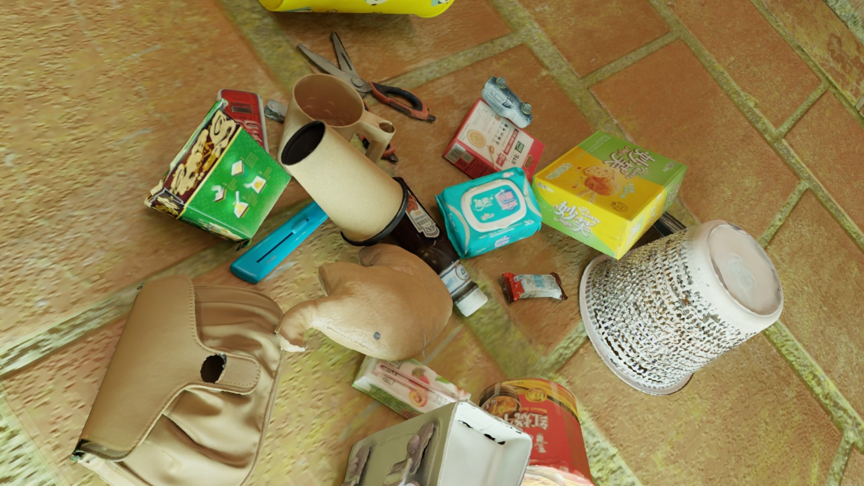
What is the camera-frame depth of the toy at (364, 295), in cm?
64.7
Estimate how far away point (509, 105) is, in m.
0.898
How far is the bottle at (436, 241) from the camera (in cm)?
77.0
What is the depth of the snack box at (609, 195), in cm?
92.8
